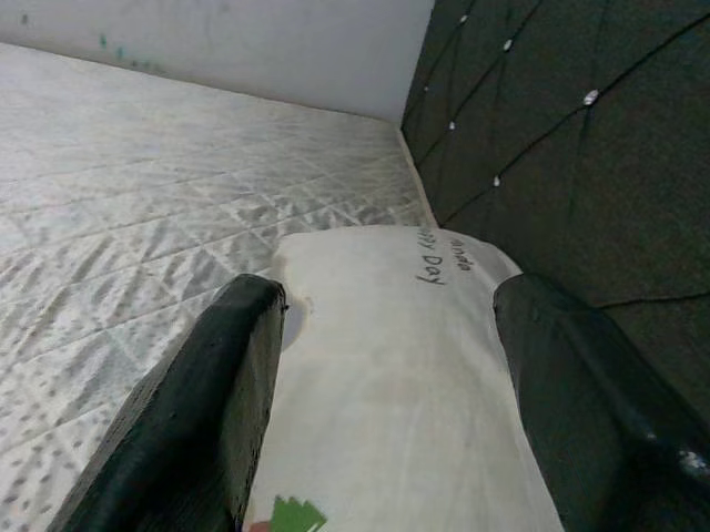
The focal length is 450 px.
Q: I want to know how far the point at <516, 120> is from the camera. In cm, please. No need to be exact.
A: I'd estimate 66 cm.
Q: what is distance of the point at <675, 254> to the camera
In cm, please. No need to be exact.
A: Estimated at 38 cm.
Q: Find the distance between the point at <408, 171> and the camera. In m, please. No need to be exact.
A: 1.08 m, roughly.
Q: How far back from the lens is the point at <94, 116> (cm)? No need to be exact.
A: About 96 cm.
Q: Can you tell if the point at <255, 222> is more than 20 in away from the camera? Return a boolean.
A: True
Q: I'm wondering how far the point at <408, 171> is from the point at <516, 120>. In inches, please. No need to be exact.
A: 17 in or so.
